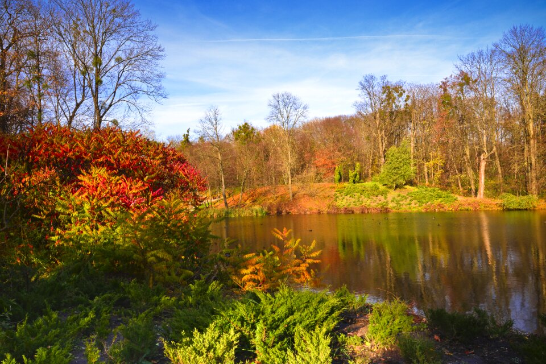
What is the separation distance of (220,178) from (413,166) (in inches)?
763

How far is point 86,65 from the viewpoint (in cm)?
1582

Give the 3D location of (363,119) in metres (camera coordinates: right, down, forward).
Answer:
(10.09, -7.04, 39.38)

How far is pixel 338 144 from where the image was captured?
41.6 meters

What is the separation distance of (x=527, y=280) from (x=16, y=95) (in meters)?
17.3

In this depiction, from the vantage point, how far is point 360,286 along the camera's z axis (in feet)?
24.3

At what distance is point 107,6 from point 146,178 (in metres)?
13.3

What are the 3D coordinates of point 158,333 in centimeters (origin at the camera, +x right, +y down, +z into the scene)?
(-118, 157, 365)

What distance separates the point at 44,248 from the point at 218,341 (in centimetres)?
440

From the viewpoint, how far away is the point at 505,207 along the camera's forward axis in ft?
77.4

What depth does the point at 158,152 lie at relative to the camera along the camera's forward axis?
738 cm

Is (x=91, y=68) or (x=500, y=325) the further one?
(x=91, y=68)

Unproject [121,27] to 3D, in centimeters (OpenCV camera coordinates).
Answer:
(-696, -712, 1620)

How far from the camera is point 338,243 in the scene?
13.2 metres

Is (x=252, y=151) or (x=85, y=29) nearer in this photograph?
(x=85, y=29)

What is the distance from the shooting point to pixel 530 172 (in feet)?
86.6

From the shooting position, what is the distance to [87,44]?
15883mm

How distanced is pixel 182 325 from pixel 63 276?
2.40 metres

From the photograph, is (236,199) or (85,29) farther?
(236,199)

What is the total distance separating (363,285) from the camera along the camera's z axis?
24.4ft

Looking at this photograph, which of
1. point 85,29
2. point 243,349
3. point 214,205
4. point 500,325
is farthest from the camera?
point 214,205

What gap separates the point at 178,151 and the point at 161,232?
3153 mm

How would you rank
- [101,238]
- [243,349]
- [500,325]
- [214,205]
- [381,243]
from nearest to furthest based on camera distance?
[243,349], [500,325], [101,238], [381,243], [214,205]
